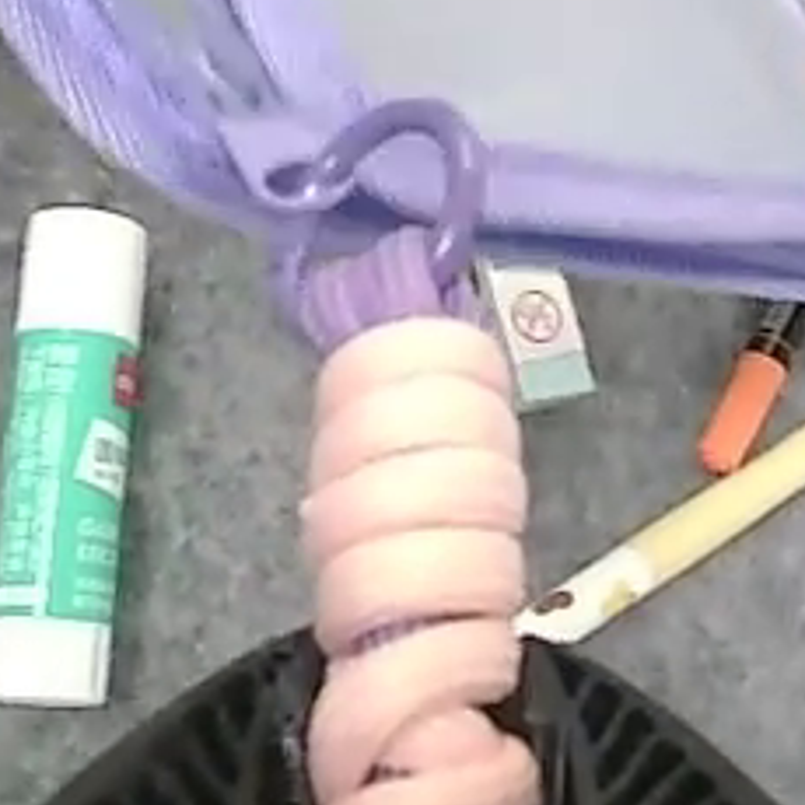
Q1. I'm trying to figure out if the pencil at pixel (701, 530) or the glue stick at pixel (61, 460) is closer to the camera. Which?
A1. glue stick

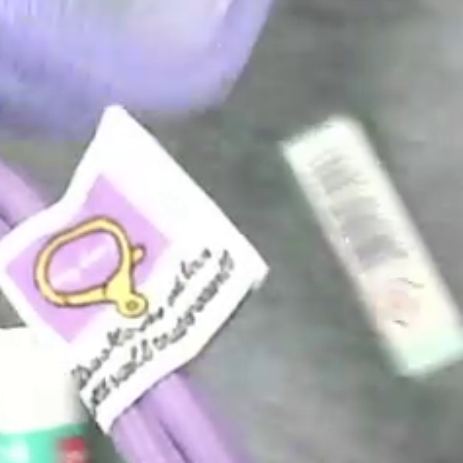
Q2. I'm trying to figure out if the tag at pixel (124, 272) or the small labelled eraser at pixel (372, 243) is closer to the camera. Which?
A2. tag

